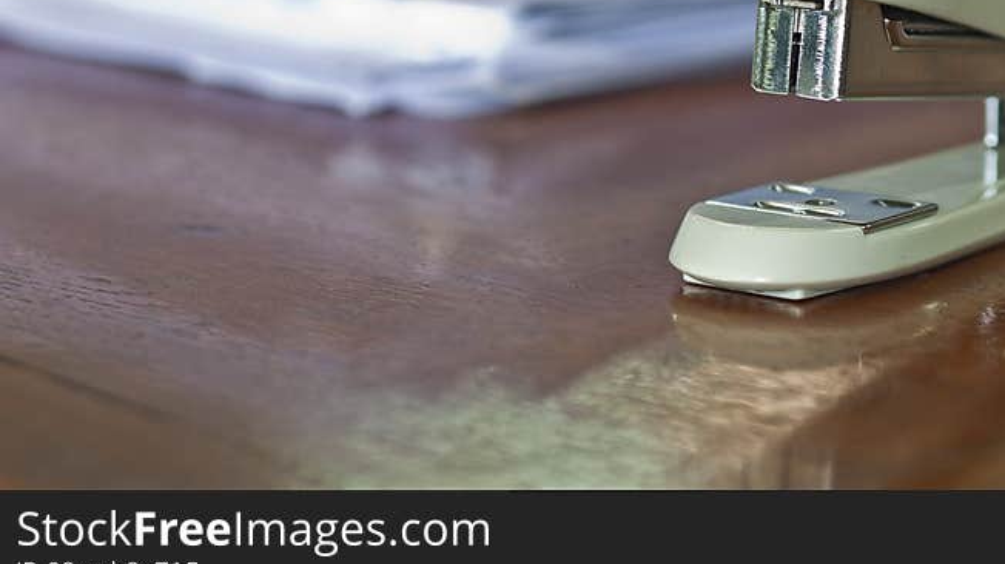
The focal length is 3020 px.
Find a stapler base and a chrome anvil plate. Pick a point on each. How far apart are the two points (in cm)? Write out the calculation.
Stapler base: pixel (900, 245), depth ≈ 43.2 cm
Chrome anvil plate: pixel (826, 204), depth ≈ 43.8 cm
Offset across the image ≈ 1.2 cm
Depth offset = 43.8 - 43.2 = 0.6 cm
Straight-line distance = √(offset across the image² + depth offset²) = √(1.2² + 0.6²) = 1.3 cm
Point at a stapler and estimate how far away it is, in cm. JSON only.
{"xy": [956, 28], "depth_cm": 45.0}
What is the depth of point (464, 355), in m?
0.401
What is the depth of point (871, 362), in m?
0.400
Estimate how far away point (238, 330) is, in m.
0.410
